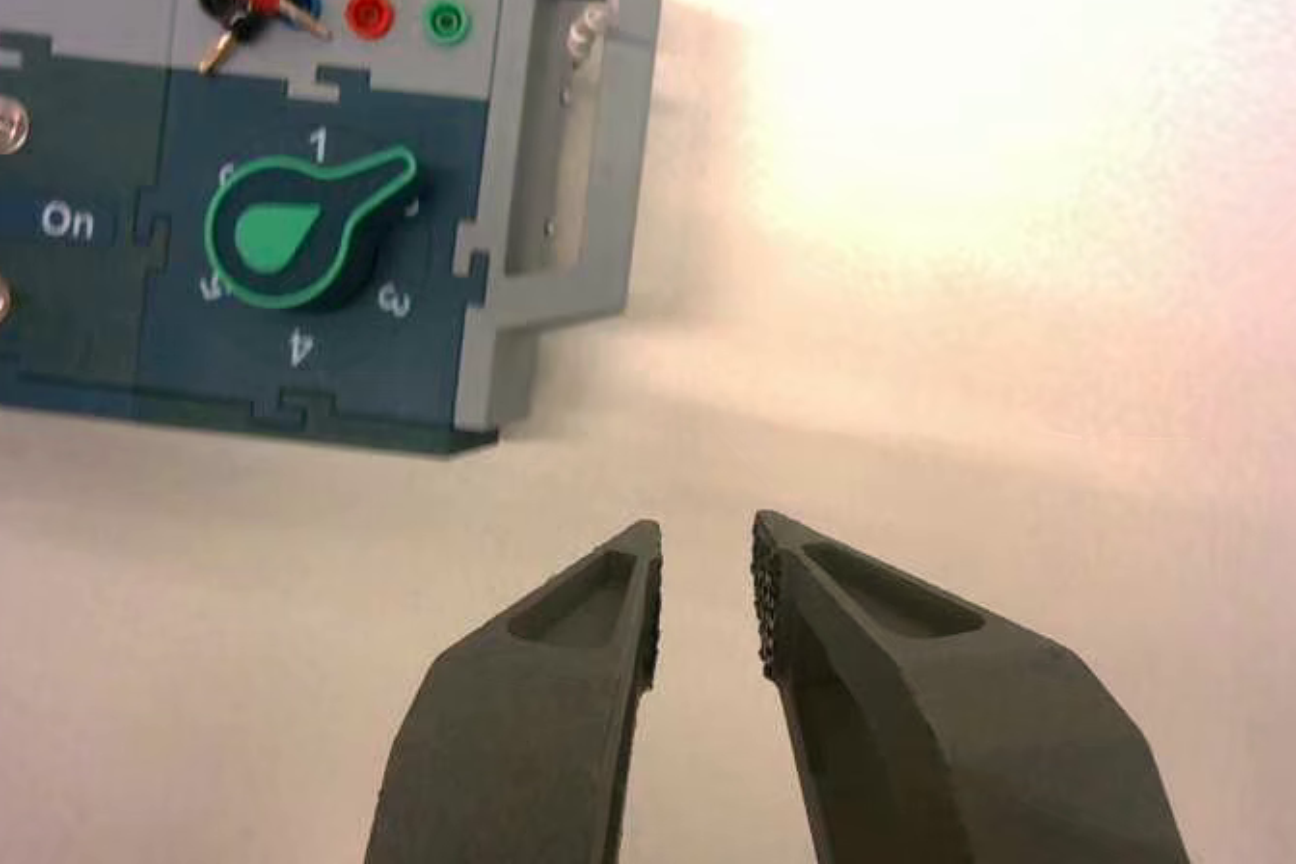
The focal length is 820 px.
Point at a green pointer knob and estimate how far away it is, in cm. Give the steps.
Location: (299, 218)
Opposite edges: (204, 238), (391, 224)
Size in pixels = √((391 - 204)² + (238 - 224)²) = 188 px
Physical size ≈ 5.2 cm
Distance = focal length × physical size / size in pixels = 820 × 5.2 / 188 = 22.7 cm
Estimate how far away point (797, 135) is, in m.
0.339
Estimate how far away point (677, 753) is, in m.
0.341
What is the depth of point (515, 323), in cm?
25.2
